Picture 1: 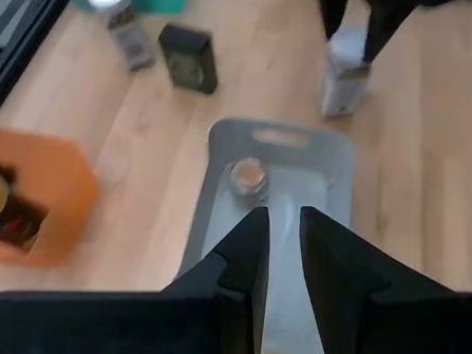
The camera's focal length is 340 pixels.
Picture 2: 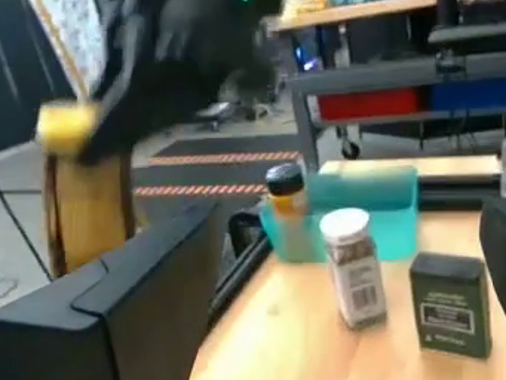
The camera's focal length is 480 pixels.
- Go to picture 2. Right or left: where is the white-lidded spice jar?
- right
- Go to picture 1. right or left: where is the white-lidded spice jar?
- right
